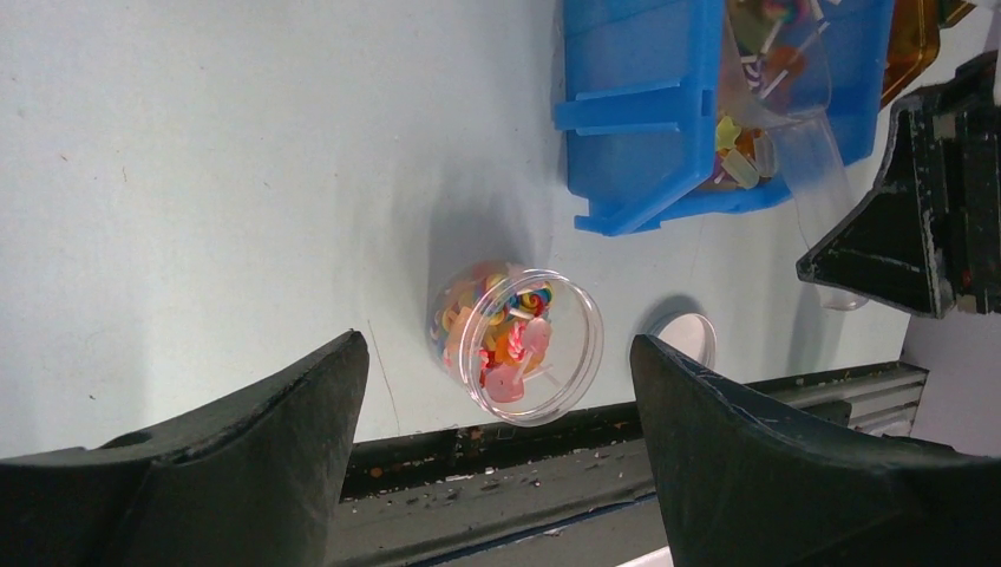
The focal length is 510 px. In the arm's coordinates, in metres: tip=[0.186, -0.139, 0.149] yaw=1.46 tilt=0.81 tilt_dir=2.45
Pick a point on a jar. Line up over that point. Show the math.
Jar: pixel (516, 333)
Where the gripper would land: (363, 264)
Gap right in the image ≈ 0.074 m
Gap up in the image ≈ -0.041 m
Image right, in the arm's axes = (cos(yaw), sin(yaw)) = (cos(1.46), sin(1.46)) = (0.111, 0.994)
Image up, in the arm's axes = (-sin(yaw), cos(yaw)) = (-0.994, 0.111)
Move = gap right × image right + gap up × image up = 0.074 × (0.111, 0.994) + (-0.041) × (-0.994, 0.111) = (0.049, 0.069) m
Target = tip + move = (0.186, -0.139) + (0.049, 0.069) = (0.235, -0.070) m
Distance to move = √(0.049² + 0.069²) = 0.085 m
Lined up to begin with (within 0.02 m)? 0.085 ≥ 0.02, so no
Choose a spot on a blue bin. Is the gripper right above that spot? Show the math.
Blue bin: pixel (638, 111)
Where the gripper would land: (363, 264)
Gap right in the image ≈ 0.116 m
Gap up in the image ≈ 0.076 m
Image right, in the arm's axes = (cos(yaw), sin(yaw)) = (cos(1.46), sin(1.46)) = (0.111, 0.994)
Image up, in the arm's axes = (-sin(yaw), cos(yaw)) = (-0.994, 0.111)
Move = gap right × image right + gap up × image up = 0.116 × (0.111, 0.994) + 0.076 × (-0.994, 0.111) = (-0.063, 0.124) m
Target = tip + move = (0.186, -0.139) + (-0.063, 0.124) = (0.123, -0.015) m
Distance to move = √((-0.063)² + 0.124²) = 0.139 m
Lined up (within 0.02 m)? 0.139 ≥ 0.02, so no
